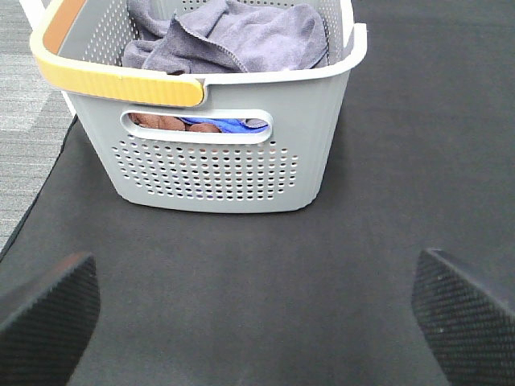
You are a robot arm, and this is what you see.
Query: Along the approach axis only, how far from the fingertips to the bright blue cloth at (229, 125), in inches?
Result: 12.6 in from the fingertips.
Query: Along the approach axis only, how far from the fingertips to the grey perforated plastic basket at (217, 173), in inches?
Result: 9.5 in from the fingertips.
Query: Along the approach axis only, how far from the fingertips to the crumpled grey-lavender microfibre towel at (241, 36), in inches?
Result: 17.3 in from the fingertips.
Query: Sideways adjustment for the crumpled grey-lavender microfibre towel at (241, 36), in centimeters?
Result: Close to 1.2 cm left.
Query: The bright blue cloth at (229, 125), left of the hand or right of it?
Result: Pretty sure it's left.
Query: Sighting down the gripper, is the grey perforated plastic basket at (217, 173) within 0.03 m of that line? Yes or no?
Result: no
